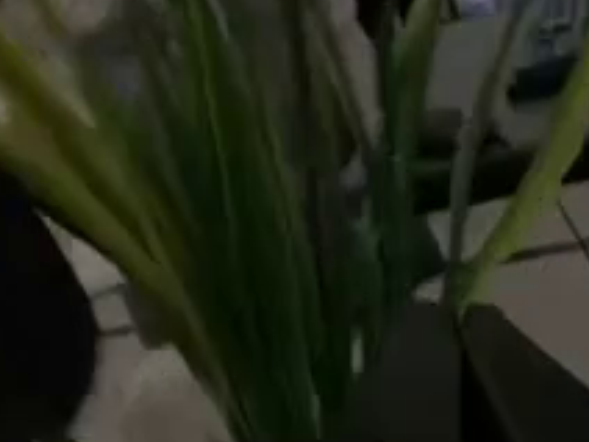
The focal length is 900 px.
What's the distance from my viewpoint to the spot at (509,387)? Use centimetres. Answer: Approx. 7.9 centimetres.
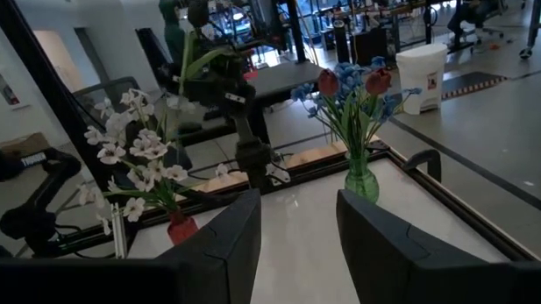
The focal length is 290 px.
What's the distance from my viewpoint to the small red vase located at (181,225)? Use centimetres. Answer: Approx. 59.3 centimetres.
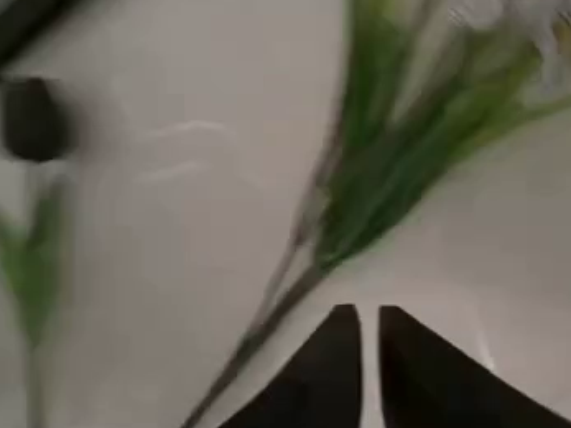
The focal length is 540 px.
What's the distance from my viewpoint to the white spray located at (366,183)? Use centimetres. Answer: Approx. 23.5 centimetres.
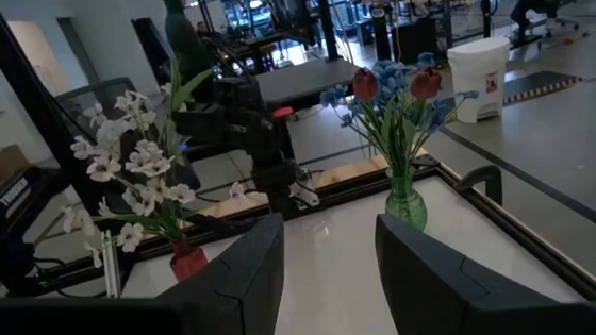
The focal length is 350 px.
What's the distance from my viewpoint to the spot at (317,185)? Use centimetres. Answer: Approx. 86.5 centimetres.
